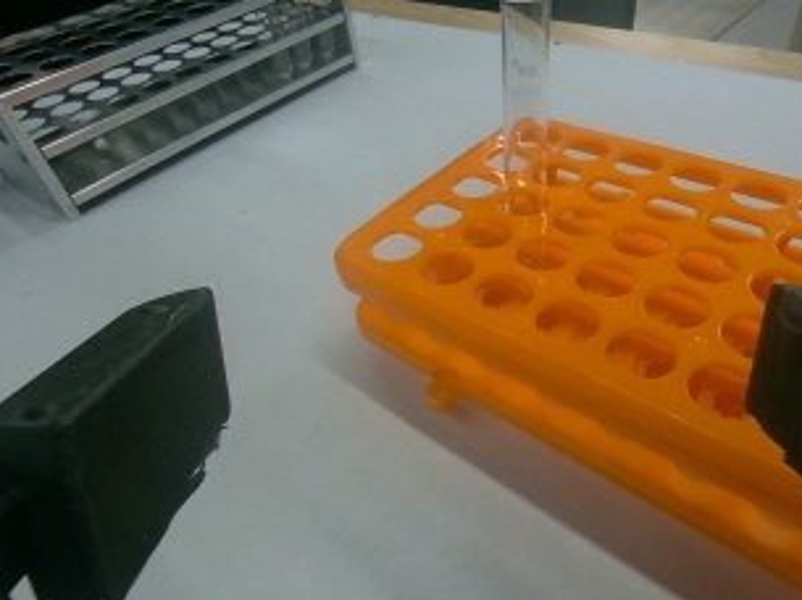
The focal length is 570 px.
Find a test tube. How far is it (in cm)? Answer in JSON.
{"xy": [529, 151], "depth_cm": 20.2}
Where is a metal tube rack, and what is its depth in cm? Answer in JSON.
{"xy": [85, 98], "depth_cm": 31.9}
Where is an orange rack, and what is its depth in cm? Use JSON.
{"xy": [571, 311], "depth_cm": 16.9}
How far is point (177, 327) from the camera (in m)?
0.077
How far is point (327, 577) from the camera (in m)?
0.167
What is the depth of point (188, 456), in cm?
7.9
